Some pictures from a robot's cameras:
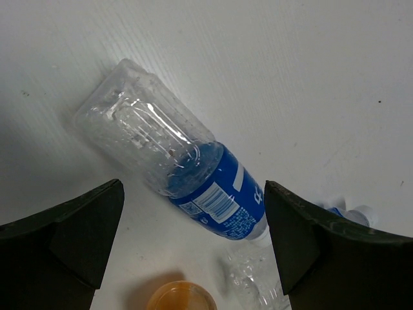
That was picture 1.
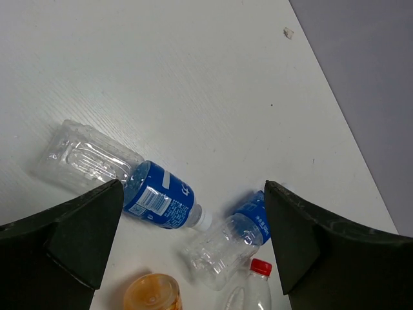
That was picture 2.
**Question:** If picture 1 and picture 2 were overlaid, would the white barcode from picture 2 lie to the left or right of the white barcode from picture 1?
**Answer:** left

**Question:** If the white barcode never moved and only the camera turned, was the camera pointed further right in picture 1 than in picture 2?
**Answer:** no

